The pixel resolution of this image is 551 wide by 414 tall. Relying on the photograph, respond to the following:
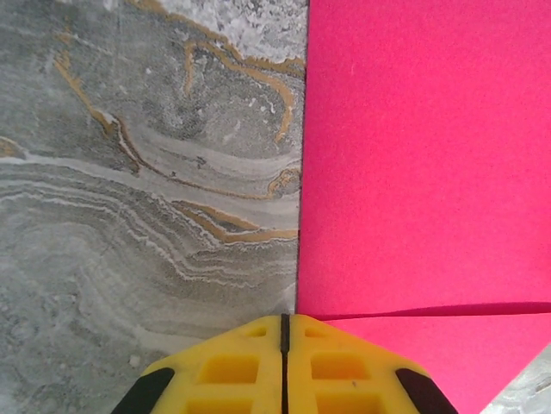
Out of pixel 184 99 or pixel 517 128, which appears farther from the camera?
pixel 517 128

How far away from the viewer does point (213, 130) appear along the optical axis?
0.260ft

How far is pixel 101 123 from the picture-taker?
70 mm

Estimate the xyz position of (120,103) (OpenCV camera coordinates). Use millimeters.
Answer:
(-34, -22, 71)

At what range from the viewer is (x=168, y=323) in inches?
3.24

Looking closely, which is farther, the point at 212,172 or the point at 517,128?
the point at 517,128

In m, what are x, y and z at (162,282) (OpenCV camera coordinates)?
(-0.028, 0.018, 0.080)

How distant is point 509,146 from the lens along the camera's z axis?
102 mm

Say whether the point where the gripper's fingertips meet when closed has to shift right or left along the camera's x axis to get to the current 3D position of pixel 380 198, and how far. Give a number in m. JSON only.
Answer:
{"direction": "right", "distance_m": 0.027}

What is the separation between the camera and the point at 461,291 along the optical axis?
108 millimetres

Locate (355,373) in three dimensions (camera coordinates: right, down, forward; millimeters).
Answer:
(16, 35, 70)

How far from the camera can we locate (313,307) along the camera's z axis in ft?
0.32

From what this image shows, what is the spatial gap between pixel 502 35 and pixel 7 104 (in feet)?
0.40

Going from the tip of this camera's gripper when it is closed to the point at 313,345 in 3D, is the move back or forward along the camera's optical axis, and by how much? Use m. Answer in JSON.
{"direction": "back", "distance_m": 0.021}

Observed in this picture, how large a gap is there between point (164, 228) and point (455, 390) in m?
0.11

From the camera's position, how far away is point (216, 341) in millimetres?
74

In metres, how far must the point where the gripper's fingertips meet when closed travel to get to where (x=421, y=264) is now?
0.05

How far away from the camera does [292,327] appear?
0.08 metres

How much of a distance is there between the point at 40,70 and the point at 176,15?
0.03m

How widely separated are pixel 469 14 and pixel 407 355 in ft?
0.34

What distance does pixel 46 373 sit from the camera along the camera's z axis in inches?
2.91

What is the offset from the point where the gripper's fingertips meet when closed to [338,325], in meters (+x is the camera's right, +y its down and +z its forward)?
(0.016, 0.000, 0.006)

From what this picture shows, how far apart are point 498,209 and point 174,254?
9.8cm

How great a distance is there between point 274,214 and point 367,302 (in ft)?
0.13
